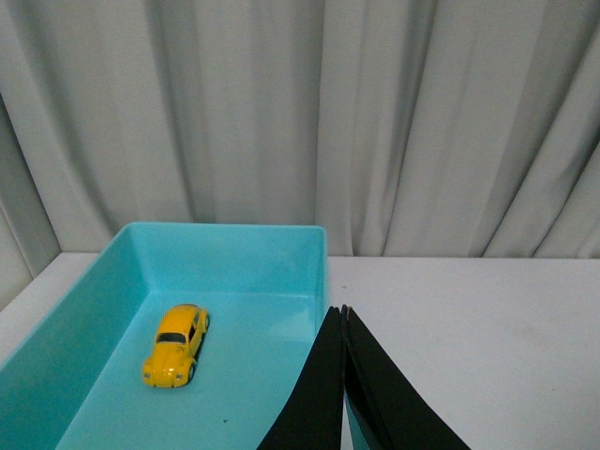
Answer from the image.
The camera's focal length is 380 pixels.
Between point <82, 225> and point <393, 61>, which is nearer the lens?
(A) point <82, 225> (B) point <393, 61>
B
What's the depth to the yellow beetle toy at <175, 344>?
(A) 370cm (B) 173cm (C) 38cm (D) 81cm
C
What's the camera's distance to point <47, 117>?
(A) 25cm (B) 44cm
B
need distance point <212, 381> to the yellow beetle toy at <175, 344>
(A) 3cm (B) 2cm (C) 8cm (D) 5cm
D
dist point <393, 61> to point <82, 225>?
(A) 122cm (B) 47cm (C) 76cm
B
